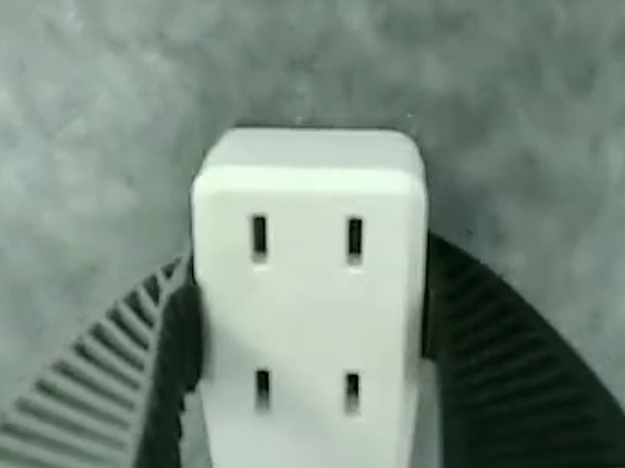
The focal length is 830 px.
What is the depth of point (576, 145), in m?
0.111
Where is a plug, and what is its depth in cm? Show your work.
Location: (309, 216)
Endpoints: (203, 321), (419, 321)
Apparent span = 419 − 203 = 216 px
Real span ≈ 2.7 cm
Distance from the camera = focal length × real span ÷ apparent span = 830 × 2.7 ÷ 216 = 10.4 cm
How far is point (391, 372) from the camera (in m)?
0.103
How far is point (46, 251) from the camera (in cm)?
11.8
